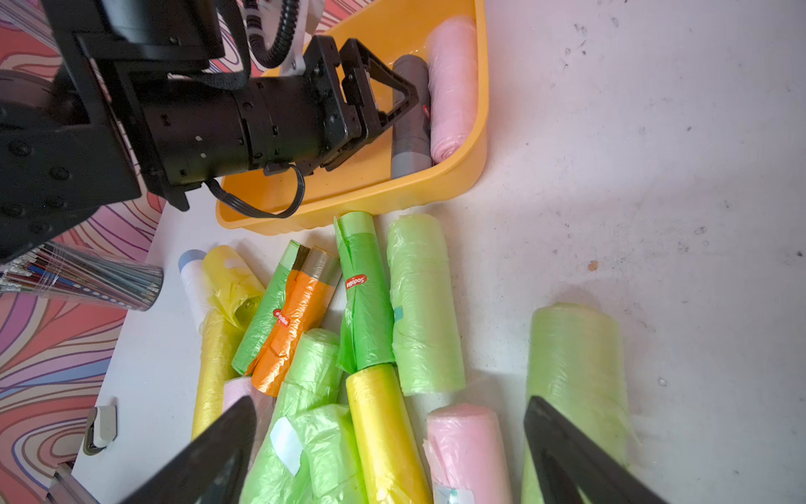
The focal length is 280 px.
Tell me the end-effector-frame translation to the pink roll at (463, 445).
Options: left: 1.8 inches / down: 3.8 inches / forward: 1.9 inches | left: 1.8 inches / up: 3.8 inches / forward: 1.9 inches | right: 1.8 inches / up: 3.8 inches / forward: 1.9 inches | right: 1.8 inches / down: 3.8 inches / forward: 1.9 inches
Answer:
right: 1.8 inches / down: 3.8 inches / forward: 1.9 inches
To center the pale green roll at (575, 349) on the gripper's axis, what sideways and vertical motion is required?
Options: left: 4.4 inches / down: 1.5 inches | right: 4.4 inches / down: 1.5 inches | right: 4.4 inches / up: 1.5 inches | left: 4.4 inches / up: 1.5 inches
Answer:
right: 4.4 inches / down: 1.5 inches
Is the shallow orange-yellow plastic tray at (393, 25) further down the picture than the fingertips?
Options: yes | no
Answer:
no
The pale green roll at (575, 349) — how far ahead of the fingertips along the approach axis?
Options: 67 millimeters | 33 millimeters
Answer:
67 millimeters
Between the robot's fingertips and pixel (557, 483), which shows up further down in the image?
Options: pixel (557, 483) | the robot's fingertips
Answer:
pixel (557, 483)
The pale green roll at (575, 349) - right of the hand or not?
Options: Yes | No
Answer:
Yes
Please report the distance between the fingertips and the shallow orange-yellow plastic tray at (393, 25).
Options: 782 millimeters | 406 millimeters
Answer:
406 millimeters
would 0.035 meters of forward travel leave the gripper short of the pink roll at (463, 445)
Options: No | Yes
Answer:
Yes
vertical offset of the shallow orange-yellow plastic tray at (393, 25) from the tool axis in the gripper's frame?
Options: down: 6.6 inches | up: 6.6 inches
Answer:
up: 6.6 inches
